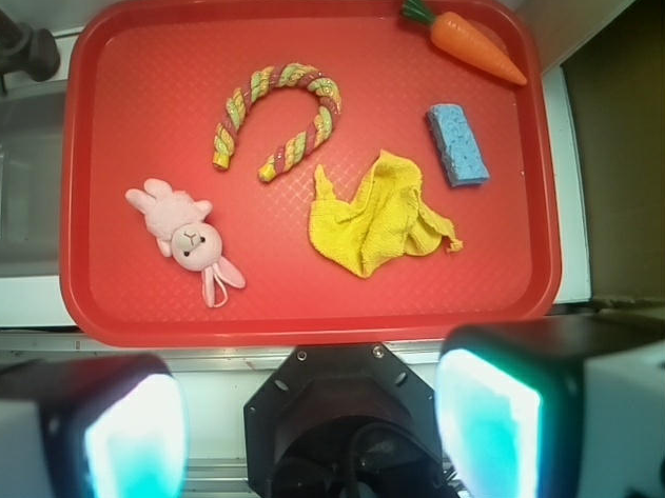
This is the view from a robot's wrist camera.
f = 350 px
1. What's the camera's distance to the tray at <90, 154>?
0.275 m
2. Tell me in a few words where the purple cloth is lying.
The cloth is yellow, on the tray.
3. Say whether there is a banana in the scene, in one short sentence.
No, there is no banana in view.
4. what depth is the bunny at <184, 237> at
0.244 m
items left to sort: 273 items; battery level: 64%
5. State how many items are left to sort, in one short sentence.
There are 273 items left to sort.
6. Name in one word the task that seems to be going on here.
Sorting
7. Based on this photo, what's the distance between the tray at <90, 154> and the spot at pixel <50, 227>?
0.073 m
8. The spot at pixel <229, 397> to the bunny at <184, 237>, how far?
0.133 m
